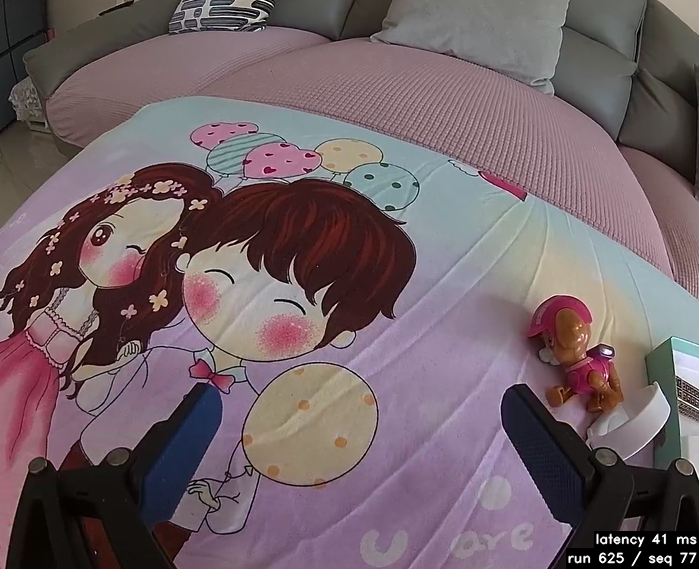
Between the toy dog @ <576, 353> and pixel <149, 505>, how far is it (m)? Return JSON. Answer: {"value_m": 0.199}
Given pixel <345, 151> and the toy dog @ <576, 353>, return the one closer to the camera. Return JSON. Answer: {"value": "toy dog @ <576, 353>"}
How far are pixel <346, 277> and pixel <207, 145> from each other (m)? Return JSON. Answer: {"value_m": 0.189}
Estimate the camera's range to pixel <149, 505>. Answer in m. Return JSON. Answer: {"value_m": 0.054}
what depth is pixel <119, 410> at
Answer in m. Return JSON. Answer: {"value_m": 0.135}
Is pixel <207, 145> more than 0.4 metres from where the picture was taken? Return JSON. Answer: {"value": false}
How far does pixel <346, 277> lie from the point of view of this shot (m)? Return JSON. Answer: {"value_m": 0.193}
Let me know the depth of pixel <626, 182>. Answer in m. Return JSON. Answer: {"value_m": 0.360}
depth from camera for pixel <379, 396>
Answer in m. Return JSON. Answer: {"value_m": 0.156}
